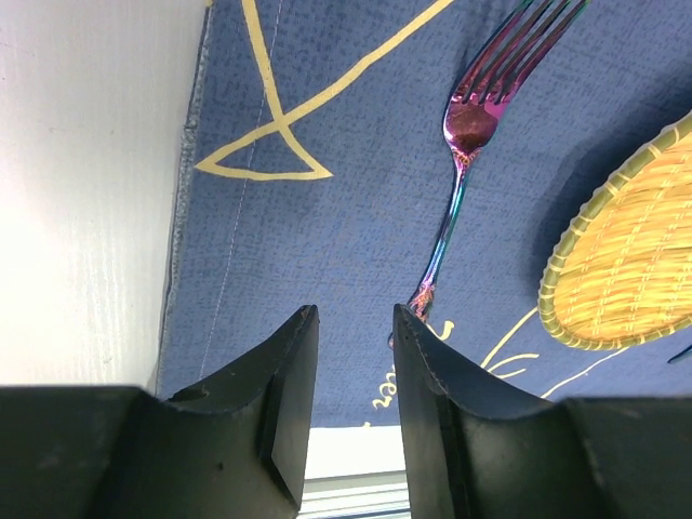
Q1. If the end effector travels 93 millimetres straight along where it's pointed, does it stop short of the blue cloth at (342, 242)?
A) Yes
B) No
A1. B)

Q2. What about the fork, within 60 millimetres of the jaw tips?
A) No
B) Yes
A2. A)

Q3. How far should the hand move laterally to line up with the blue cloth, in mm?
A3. 6 millimetres left

